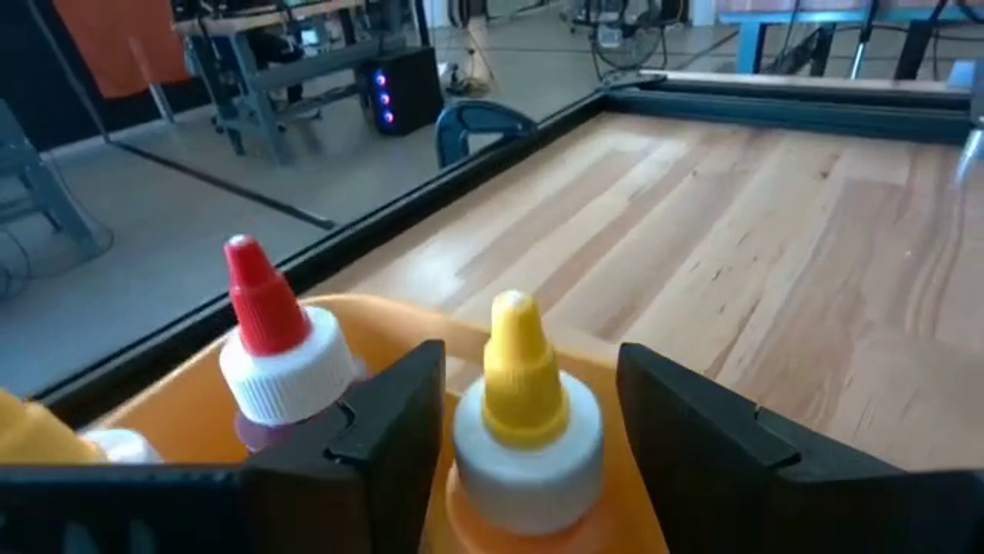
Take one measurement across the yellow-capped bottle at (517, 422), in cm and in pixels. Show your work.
Physical size ~ 2.6 cm
Edge pixels: (454, 422), (601, 422)
Size in pixels = 601 - 454 = 147 px
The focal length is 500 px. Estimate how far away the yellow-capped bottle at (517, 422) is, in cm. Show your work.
Distance from the camera = focal length * physical size / size in pixels = 500 * 2.6 / 147 = 8.8 cm
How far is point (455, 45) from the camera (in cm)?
462.7
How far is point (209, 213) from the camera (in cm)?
260.6
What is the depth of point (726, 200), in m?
0.349
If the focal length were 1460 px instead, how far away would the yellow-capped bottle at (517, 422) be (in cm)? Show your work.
Distance from the camera = focal length * physical size / size in pixels = 1460 * 2.6 / 147 = 25.8 cm
